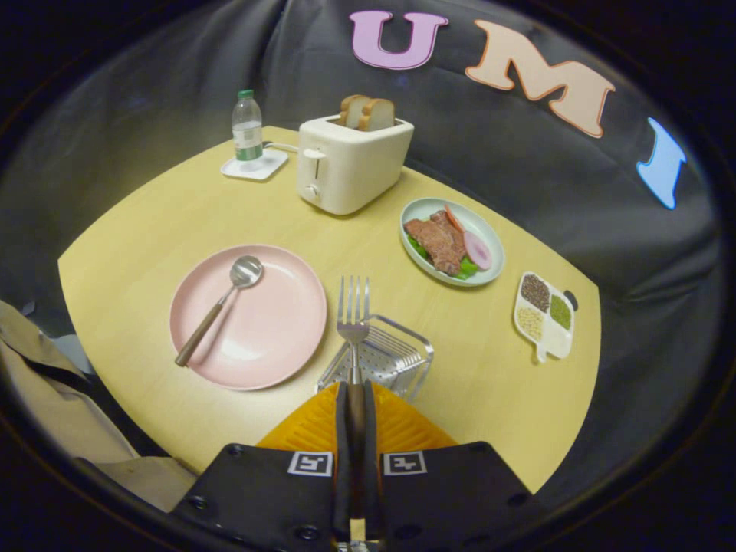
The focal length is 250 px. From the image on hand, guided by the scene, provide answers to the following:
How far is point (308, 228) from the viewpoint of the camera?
393 mm

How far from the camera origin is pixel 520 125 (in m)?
0.388

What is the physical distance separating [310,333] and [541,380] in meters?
0.360

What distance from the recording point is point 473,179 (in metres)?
0.572

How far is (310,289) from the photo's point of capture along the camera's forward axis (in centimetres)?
31.1

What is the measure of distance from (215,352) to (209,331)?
0.106 feet

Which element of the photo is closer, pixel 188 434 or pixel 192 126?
pixel 188 434

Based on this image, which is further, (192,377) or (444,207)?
(444,207)

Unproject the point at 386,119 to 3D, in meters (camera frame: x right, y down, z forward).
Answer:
(0.033, -0.307, 0.348)

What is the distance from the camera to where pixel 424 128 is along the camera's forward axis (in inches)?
20.98

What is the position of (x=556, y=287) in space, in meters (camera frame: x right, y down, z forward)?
(0.396, 0.023, 0.416)

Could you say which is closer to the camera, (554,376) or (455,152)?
(554,376)

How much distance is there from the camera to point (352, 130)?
30.3cm

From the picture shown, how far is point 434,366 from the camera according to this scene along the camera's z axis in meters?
0.292

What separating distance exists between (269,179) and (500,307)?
1.676ft

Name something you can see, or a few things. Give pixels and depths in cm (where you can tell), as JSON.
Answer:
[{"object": "fork", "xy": [353, 314]}, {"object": "cream toaster", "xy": [346, 165], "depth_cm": 32.1}, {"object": "beige sleeve", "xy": [55, 399]}, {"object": "wire cutlery holder", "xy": [392, 356]}, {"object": "water bottle", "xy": [247, 129]}, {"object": "pink plate", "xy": [270, 322], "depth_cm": 28.7}]

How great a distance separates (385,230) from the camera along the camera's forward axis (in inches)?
16.51

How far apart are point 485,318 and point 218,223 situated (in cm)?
47.0
